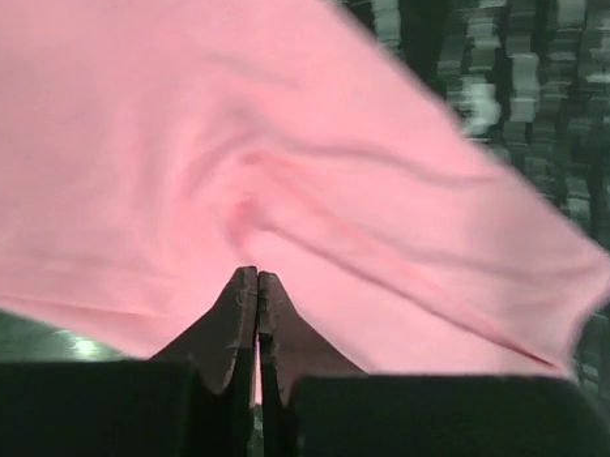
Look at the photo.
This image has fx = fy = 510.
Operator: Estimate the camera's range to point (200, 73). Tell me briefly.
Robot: In camera coordinates, point (200, 73) has a depth of 9.8 inches.
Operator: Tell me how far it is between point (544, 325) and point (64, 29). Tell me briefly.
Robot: The vector from point (544, 325) to point (64, 29) has a length of 17.6 inches.
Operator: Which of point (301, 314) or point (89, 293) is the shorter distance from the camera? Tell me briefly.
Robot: Looking at point (301, 314) and point (89, 293), the camera sits closer to point (89, 293).
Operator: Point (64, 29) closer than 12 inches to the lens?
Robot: Yes.
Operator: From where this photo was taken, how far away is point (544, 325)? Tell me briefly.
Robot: Measured from the camera, point (544, 325) is 18.6 inches away.
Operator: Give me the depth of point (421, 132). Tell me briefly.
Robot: Seen from the camera, point (421, 132) lies at a depth of 13.6 inches.
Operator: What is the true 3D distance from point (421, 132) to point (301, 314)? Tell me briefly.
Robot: The real-world distance between point (421, 132) and point (301, 314) is approximately 5.7 inches.
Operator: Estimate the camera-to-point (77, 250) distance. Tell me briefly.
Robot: Looking through the camera, point (77, 250) is about 9.1 inches away.
